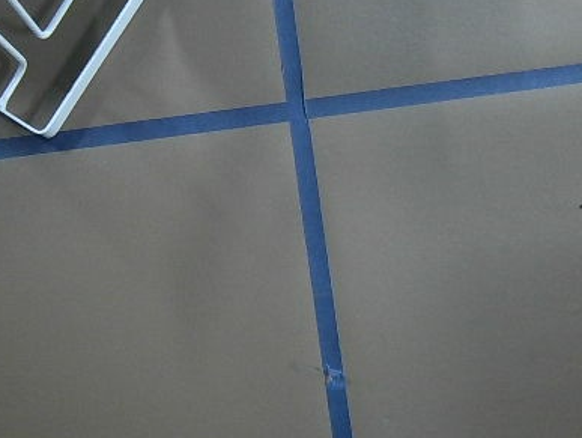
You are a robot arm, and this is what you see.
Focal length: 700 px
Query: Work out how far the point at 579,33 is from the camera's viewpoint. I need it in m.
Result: 0.363 m
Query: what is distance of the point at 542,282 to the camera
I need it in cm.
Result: 35.7 cm
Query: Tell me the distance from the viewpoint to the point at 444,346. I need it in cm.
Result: 35.3 cm
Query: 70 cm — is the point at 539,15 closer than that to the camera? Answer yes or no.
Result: yes
